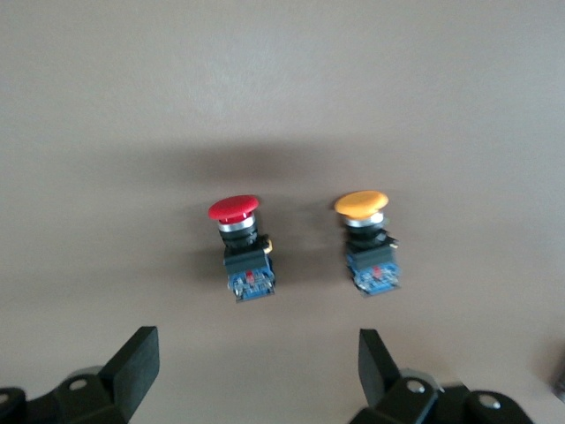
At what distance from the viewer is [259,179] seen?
0.273m

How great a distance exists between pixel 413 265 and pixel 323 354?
0.389 feet

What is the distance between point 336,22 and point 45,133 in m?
0.229

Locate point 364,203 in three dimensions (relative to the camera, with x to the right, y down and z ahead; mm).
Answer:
(61, -7, 262)

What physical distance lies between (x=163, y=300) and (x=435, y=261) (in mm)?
242

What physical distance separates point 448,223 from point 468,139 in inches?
2.83

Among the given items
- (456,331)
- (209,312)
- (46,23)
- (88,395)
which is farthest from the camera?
(456,331)

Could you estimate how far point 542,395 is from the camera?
358 mm

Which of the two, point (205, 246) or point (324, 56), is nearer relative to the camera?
point (324, 56)

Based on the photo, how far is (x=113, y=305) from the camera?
291 millimetres

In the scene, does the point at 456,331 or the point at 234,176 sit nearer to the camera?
the point at 234,176

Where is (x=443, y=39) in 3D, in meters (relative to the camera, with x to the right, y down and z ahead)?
(0.119, -0.131, 0.254)

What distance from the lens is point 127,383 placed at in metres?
0.120

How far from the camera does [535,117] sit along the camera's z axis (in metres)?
0.276

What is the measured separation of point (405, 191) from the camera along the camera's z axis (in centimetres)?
28.5

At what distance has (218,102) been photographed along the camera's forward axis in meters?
0.254

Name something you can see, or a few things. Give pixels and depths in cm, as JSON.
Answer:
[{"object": "orange-capped button", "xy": [369, 243], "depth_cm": 26.9}, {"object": "red button", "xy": [240, 247], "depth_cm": 26.4}]

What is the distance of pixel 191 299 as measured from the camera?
29.6cm
